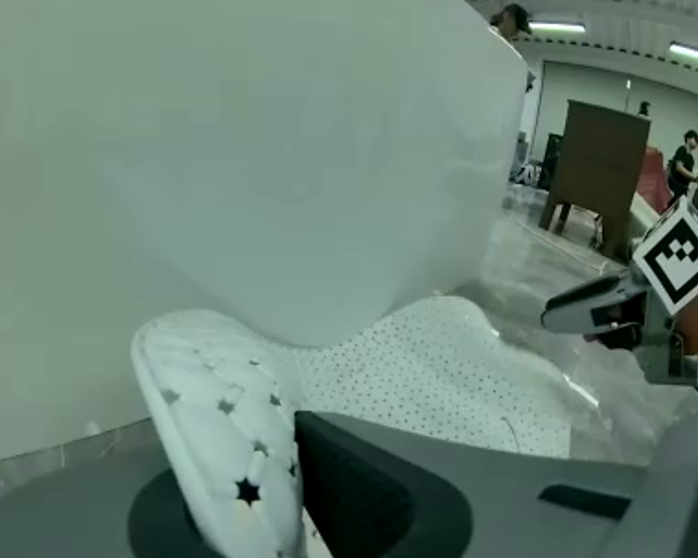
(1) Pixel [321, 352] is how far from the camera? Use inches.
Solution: 17.2 inches.
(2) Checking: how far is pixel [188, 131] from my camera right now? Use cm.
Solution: 18.0 centimetres.
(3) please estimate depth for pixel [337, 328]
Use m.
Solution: 0.449 metres.
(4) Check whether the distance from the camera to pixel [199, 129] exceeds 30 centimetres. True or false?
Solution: False.
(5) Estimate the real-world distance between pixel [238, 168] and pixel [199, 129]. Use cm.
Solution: 4.9 centimetres.
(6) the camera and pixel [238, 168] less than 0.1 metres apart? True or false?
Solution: False.
